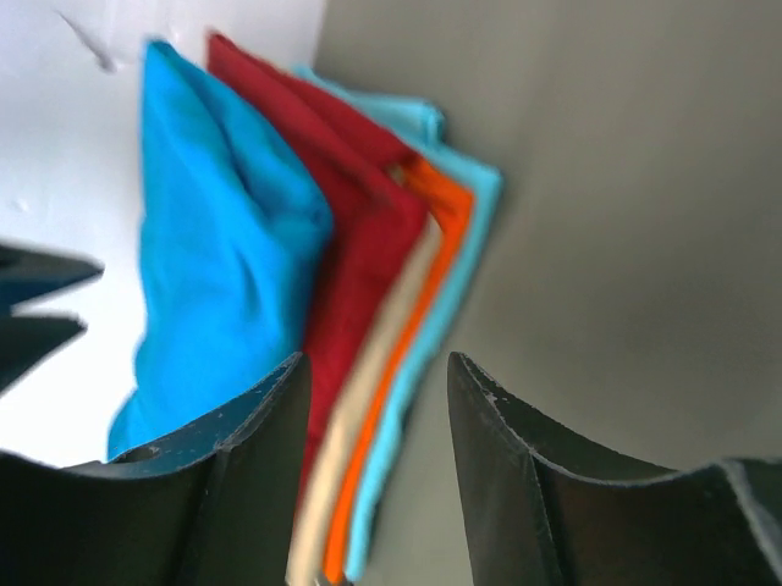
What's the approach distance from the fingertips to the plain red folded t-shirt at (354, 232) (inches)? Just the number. 1.5
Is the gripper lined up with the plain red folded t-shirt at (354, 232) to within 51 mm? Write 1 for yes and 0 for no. 1
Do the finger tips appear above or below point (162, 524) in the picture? above
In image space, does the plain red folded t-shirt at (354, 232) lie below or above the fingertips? above
